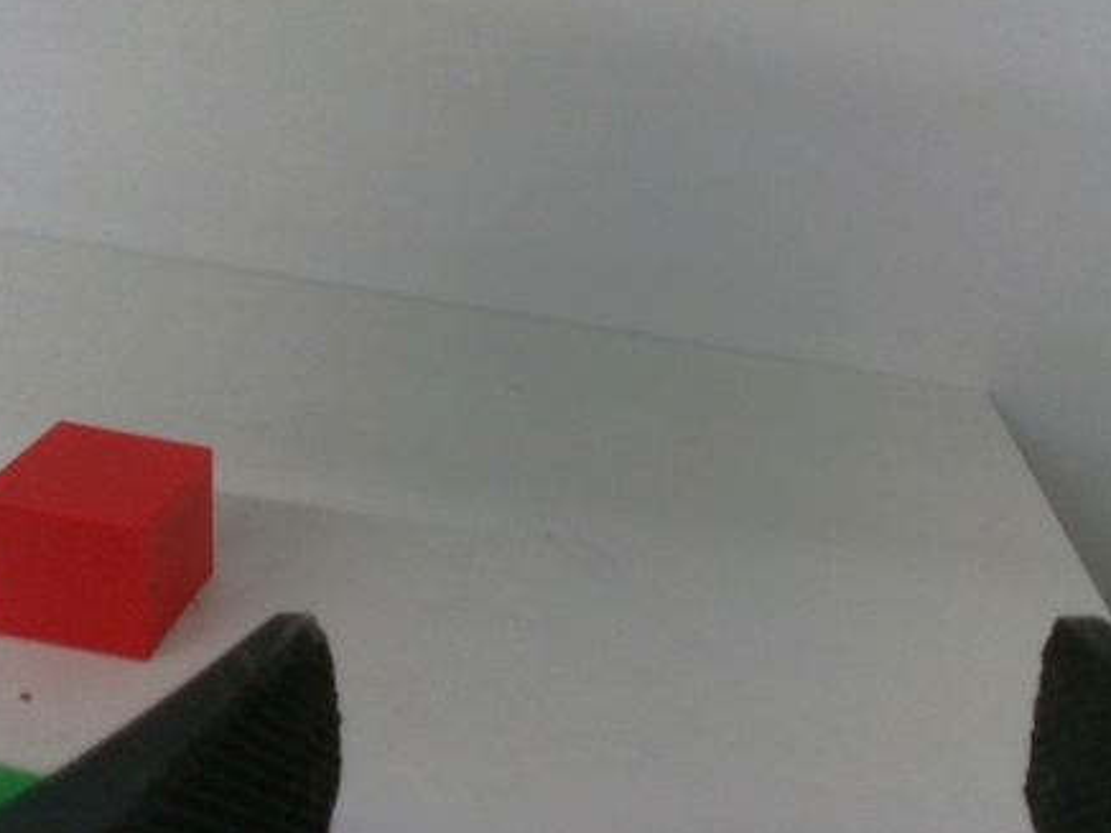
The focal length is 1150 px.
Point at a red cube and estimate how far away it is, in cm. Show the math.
Pixel: (90, 513)
Endpoints: (72, 646), (110, 431)
Apparent span = √((110 - 72)² + (646 - 431)²) = 218 px
Actual span ≈ 6.9 cm
Distance from the camera = focal length × actual span / apparent span = 1150 × 6.9 / 218 = 36.4 cm
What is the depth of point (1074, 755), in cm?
11.0
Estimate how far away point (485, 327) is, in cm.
61.3
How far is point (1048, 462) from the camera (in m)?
0.689
